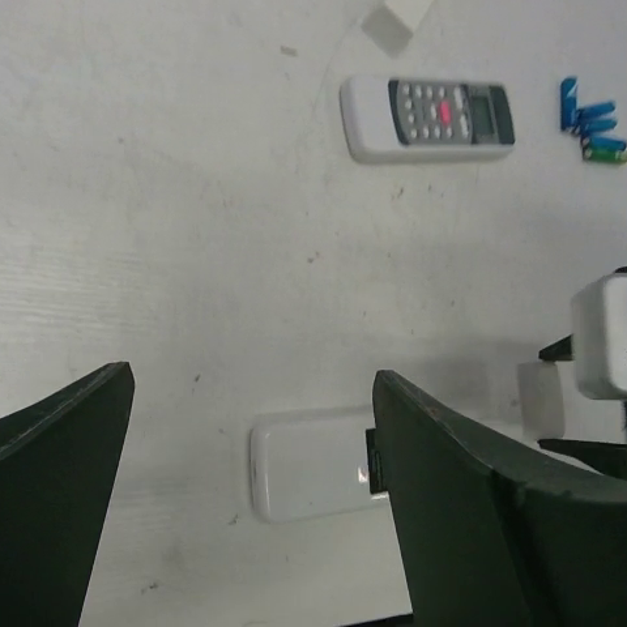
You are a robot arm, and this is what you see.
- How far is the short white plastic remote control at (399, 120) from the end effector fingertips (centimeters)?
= 24.1
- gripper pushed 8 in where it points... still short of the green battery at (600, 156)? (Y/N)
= Y
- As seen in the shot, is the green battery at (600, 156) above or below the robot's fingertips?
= above
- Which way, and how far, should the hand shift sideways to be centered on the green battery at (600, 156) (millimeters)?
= right 266
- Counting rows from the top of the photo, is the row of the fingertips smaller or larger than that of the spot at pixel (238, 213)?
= larger
